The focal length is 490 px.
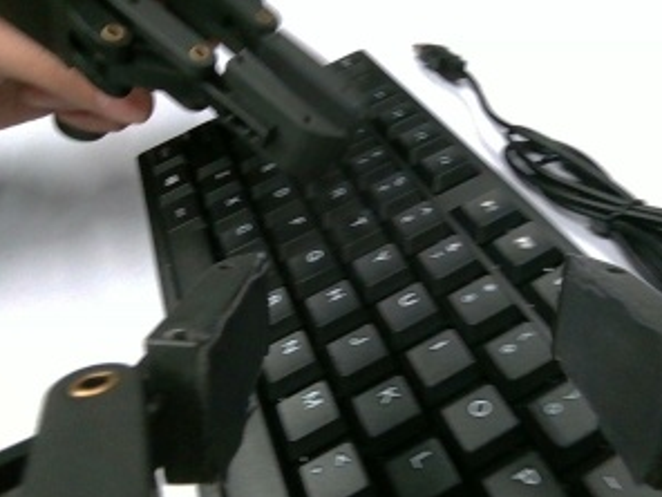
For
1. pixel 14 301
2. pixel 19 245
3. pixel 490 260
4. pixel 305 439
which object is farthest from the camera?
pixel 19 245

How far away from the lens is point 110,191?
25.8cm

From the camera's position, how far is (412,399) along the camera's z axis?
0.415 feet

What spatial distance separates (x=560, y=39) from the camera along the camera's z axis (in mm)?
250

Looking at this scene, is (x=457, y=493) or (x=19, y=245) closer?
(x=457, y=493)

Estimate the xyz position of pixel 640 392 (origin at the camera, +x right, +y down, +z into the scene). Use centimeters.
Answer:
(4.5, 2.1, 6.8)

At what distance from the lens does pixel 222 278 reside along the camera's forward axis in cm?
8.3

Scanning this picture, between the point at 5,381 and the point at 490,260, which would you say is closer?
the point at 490,260

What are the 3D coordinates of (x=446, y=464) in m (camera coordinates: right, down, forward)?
(0.027, 0.051, 0.114)

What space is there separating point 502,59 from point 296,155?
15.5 cm

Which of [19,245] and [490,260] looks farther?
[19,245]

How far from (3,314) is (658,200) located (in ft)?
0.883

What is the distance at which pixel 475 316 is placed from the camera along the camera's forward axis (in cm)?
13.5

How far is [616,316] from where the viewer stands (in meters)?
0.074

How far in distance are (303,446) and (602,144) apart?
0.167 metres

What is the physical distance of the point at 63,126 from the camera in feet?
0.751

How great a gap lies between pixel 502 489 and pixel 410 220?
8.7cm

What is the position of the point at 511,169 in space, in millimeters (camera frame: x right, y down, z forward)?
(72, -32, 191)

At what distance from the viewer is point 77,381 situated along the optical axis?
6.3 cm

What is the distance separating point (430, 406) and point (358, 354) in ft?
0.081

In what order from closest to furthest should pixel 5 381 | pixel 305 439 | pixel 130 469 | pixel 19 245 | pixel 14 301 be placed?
pixel 130 469, pixel 305 439, pixel 5 381, pixel 14 301, pixel 19 245

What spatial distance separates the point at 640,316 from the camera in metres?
0.068

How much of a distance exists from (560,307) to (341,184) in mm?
110
